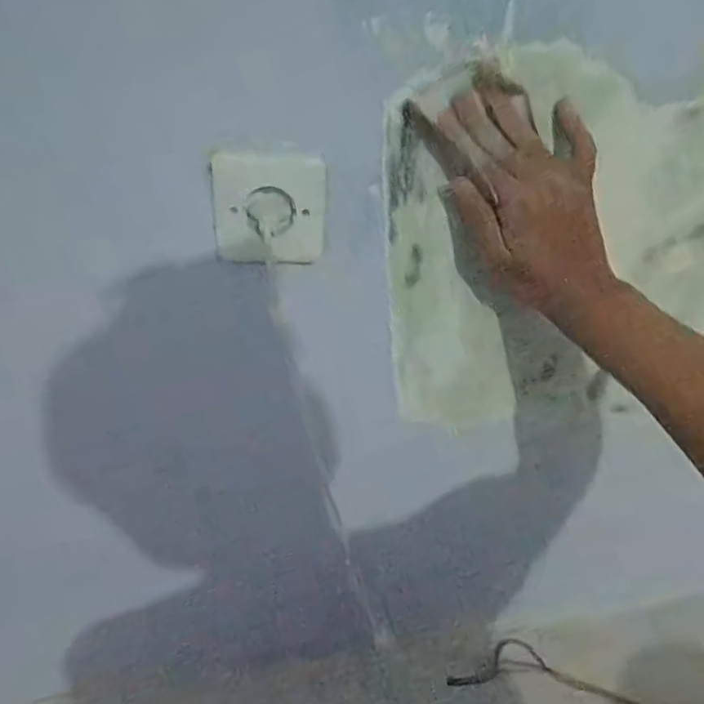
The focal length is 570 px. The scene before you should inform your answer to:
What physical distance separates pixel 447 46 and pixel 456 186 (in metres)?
0.092

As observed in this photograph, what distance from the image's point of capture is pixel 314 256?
443 mm

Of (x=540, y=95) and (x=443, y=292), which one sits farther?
(x=443, y=292)

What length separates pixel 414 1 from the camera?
1.209 feet

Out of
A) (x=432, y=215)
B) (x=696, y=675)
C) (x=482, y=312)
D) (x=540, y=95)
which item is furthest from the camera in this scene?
(x=696, y=675)

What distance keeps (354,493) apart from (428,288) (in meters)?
0.287

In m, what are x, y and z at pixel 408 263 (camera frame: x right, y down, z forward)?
(0.047, -0.073, 0.464)

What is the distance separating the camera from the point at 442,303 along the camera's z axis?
1.602 ft

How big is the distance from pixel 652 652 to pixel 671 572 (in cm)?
10.9

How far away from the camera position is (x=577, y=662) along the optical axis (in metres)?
0.796

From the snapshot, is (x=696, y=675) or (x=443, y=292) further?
(x=696, y=675)

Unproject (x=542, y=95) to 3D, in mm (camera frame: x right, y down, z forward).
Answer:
(135, -181, 400)

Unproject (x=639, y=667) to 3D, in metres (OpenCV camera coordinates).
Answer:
(0.393, 0.432, 0.775)

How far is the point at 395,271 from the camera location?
46.6 cm

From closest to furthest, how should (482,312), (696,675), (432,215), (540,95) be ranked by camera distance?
(540,95), (432,215), (482,312), (696,675)

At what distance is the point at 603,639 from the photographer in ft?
2.621

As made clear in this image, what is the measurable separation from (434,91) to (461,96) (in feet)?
0.061

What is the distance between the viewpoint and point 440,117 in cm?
39.8

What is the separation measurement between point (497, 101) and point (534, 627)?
0.733 m

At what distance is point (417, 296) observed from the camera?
48.1 cm

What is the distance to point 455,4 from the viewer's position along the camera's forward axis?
14.49 inches

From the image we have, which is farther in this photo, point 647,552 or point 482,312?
point 647,552

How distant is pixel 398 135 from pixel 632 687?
79.0 centimetres
